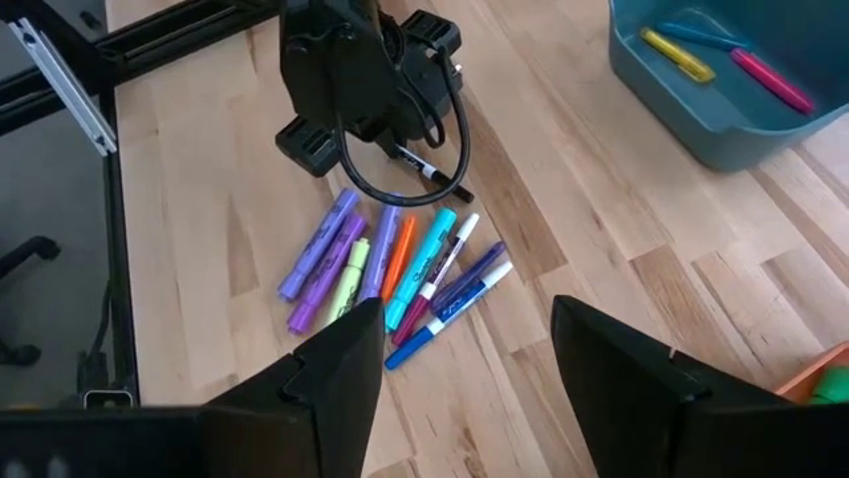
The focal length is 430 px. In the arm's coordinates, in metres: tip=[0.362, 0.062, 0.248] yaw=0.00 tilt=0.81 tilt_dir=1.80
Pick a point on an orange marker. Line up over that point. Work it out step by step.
Orange marker: pixel (402, 251)
Going straight down, the gripper lands at: (520, 393)
Gap right in the image ≈ -0.096 m
Gap up in the image ≈ 0.122 m
Image right, in the arm's axes = (cos(yaw), sin(yaw)) = (cos(0.00), sin(0.00)) = (1.000, 0.000)
Image up, in the arm's axes = (-sin(yaw), cos(yaw)) = (0.000, 1.000)
Move = gap right × image right + gap up × image up = -0.096 × (1.000, 0.000) + 0.122 × (0.000, 1.000) = (-0.096, 0.122) m
Goal = tip + move = (0.362, 0.062) + (-0.096, 0.122) = (0.266, 0.184) m
Distance to move = √((-0.096)² + 0.122²) = 0.155 m
Lined up before moving (within 0.02 m)? 0.155 ≥ 0.02, so no
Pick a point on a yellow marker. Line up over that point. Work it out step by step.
Yellow marker: pixel (691, 65)
Going straight down, the gripper lands at: (520, 393)
Gap right in the image ≈ 0.186 m
Gap up in the image ≈ 0.297 m
Image right, in the arm's axes = (cos(yaw), sin(yaw)) = (cos(0.00), sin(0.00)) = (1.000, 0.000)
Image up, in the arm's axes = (-sin(yaw), cos(yaw)) = (0.000, 1.000)
Move = gap right × image right + gap up × image up = 0.186 × (1.000, 0.000) + 0.297 × (0.000, 1.000) = (0.186, 0.297) m
Goal = tip + move = (0.362, 0.062) + (0.186, 0.297) = (0.548, 0.359) m
Distance to move = √(0.186² + 0.297²) = 0.350 m
Lined up before moving (within 0.02 m)? 0.350 ≥ 0.02, so no
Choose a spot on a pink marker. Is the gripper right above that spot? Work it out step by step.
Pink marker: pixel (791, 94)
Going straight down, the gripper lands at: (520, 393)
Gap right in the image ≈ 0.259 m
Gap up in the image ≈ 0.251 m
Image right, in the arm's axes = (cos(yaw), sin(yaw)) = (cos(0.00), sin(0.00)) = (1.000, 0.000)
Image up, in the arm's axes = (-sin(yaw), cos(yaw)) = (0.000, 1.000)
Move = gap right × image right + gap up × image up = 0.259 × (1.000, 0.000) + 0.251 × (0.000, 1.000) = (0.259, 0.251) m
Goal = tip + move = (0.362, 0.062) + (0.259, 0.251) = (0.621, 0.313) m
Distance to move = √(0.259² + 0.251²) = 0.361 m
Lined up (within 0.02 m)? 0.361 ≥ 0.02, so no
